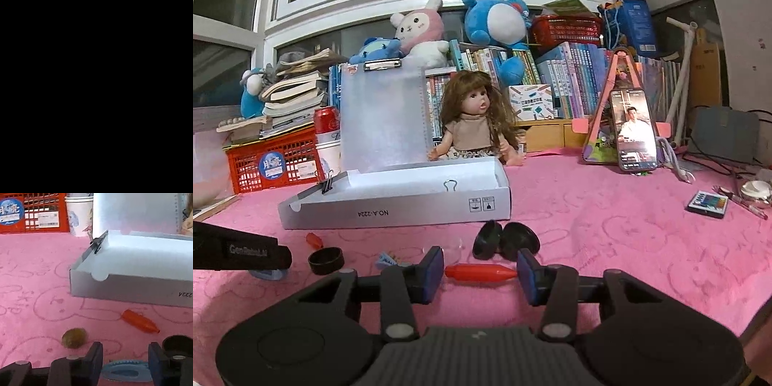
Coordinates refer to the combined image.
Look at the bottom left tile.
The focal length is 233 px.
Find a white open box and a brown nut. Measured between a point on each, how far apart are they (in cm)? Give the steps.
White open box: at (178, 270), depth ~ 36.4 cm
Brown nut: at (74, 337), depth ~ 19.7 cm
Difference across the image ~ 14.8 cm
Depth difference = 36.4 - 19.7 = 16.7 cm
Straight-line distance = sqrt(difference across the image**2 + depth difference**2) = sqrt(14.8**2 + 16.7**2) = 22.3 cm
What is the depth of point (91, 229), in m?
0.553
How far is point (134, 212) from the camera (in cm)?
54.8
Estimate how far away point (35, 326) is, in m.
0.225
